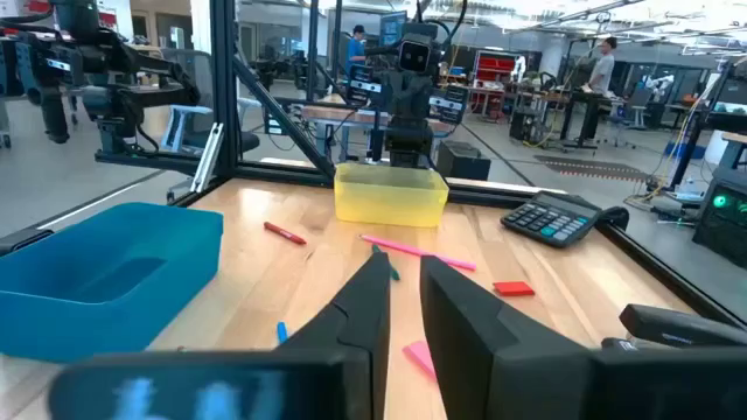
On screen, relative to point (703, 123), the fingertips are lower.
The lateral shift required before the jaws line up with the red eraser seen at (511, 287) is 16.4 cm right.
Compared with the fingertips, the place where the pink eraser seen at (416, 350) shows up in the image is lower.
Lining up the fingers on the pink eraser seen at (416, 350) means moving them 3.0 cm right and 19.4 cm down.
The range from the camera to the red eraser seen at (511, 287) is 47.4 cm.
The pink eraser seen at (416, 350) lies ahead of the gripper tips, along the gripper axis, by 18.6 cm.
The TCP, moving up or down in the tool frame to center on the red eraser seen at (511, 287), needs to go 20.6 cm down.
